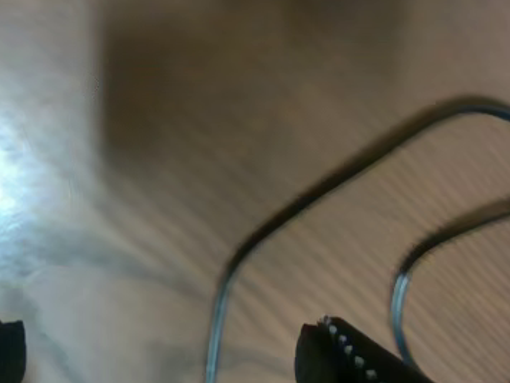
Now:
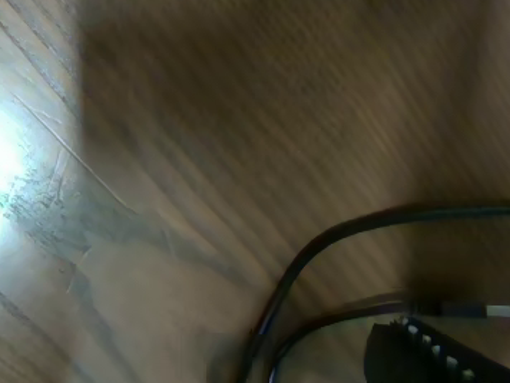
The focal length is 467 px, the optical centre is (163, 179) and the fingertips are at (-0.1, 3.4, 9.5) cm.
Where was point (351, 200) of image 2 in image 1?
[281, 193]
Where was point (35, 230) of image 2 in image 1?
out of view
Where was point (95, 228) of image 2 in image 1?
[37, 252]
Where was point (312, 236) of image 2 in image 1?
[247, 234]
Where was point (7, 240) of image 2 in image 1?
out of view
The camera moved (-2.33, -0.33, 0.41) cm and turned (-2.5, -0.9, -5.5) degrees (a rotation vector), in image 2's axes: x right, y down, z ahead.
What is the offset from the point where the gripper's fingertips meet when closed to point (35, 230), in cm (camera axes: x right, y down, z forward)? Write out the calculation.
Match in image 1: out of view, so can't triangulate
Depth by eye ≈ 18.3 cm
Right of the camera = (x - centre x) × depth / focal length = (35 - 163) × 18.3 / 467 = -5.0 cm
Down from the camera = (y - centre y) × depth / focal length = (230 - 179) × 18.3 / 467 = 2.0 cm
Offset = (right, down, depth) - fingertips = (-5.0, 2.0, 18.3) - (-0.1, 3.4, 9.5) = (-4.9, -1.4, 8.8) cm
Between the fingers? no
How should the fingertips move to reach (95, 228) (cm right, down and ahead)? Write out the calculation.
Match in image 1: (37, 252)
Lens distortion: small
Without the rotation = (37, 252) rotated by (2.5, 0.9, 5.5) degrees = (40, 219)
Parallax in x = 40 - 95 = -55 px
Pixels from centre = 40 - 163 = -123 px
Depth = (focal length × move right - pixels from centre × move ahead) / parallax = (467 × (-2.33) - (-123) × 0.41) / (-55) = (-1088.11 - (-50.43)) / (-55) = -1037.68 / (-55) = 18.9 cm
Right of the camera = (x - centre x) × depth / focal length = (95 - 163) × 18.9 / 467 = -2.8 cm
Down from the camera = (y - centre y) × depth / focal length = (228 - 179) × 18.9 / 467 = 2.0 cm
Offset = (right, down, depth) - fingertips = (-2.8, 2.0, 18.9) - (-0.1, 3.4, 9.5) = (-2.7, -1.4, 9.4) cm
Between the fingers? no
